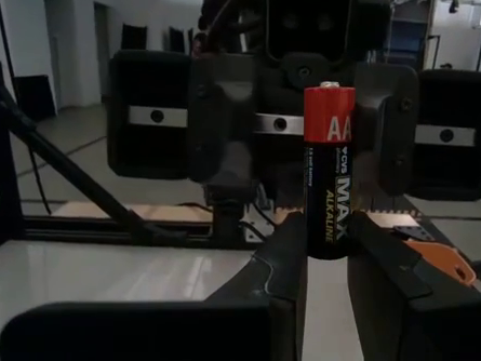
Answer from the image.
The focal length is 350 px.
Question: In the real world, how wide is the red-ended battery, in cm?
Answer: about 1.4 centimeters

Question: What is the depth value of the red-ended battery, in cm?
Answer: about 10.2 centimeters

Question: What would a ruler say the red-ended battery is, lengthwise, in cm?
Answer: about 5.2 centimeters

